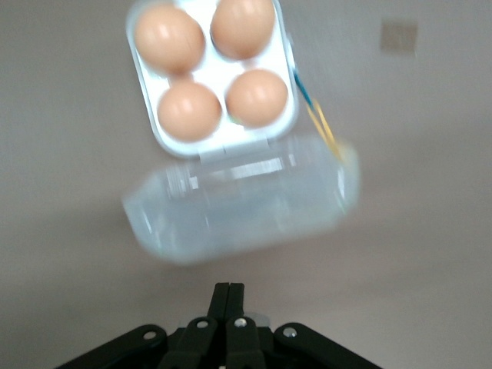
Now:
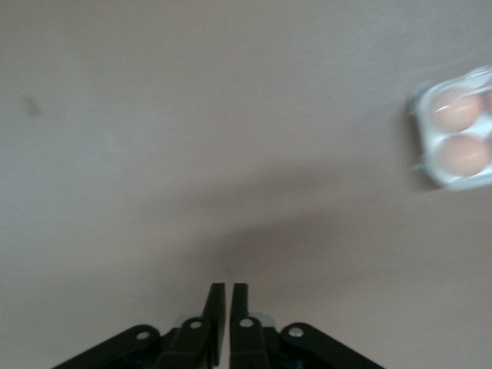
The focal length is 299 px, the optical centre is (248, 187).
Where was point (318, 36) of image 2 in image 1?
out of view
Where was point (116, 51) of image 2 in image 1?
out of view
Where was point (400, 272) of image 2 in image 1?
[158, 285]
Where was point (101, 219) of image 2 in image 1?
out of view
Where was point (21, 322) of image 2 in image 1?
out of view
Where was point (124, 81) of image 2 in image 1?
out of view
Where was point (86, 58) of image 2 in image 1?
out of view
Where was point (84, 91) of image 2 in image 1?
out of view
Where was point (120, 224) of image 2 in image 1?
out of view
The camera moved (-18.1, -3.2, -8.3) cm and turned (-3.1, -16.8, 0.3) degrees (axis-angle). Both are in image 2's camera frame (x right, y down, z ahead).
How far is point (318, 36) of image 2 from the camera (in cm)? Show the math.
In image 1: out of view, so can't triangulate
Estimated depth ≈ 31.6 cm
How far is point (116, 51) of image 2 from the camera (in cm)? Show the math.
In image 1: out of view, so can't triangulate
Estimated depth ≈ 37.1 cm
